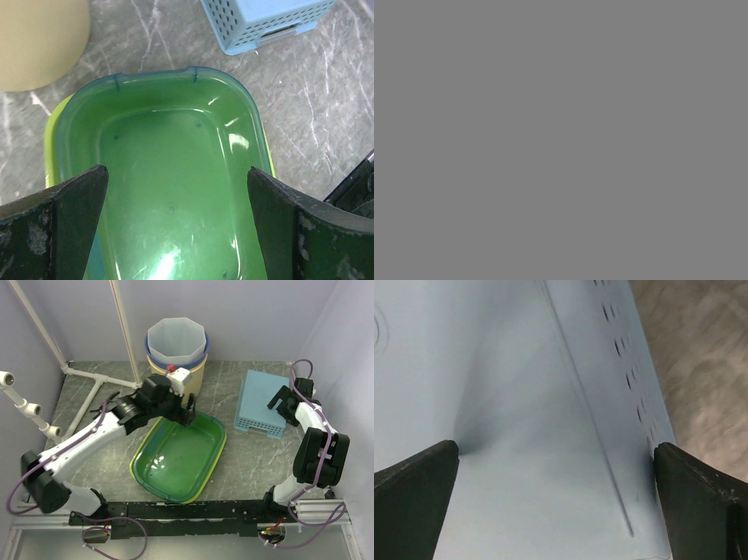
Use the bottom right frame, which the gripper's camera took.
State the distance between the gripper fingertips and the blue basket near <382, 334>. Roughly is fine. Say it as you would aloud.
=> eighty-five millimetres
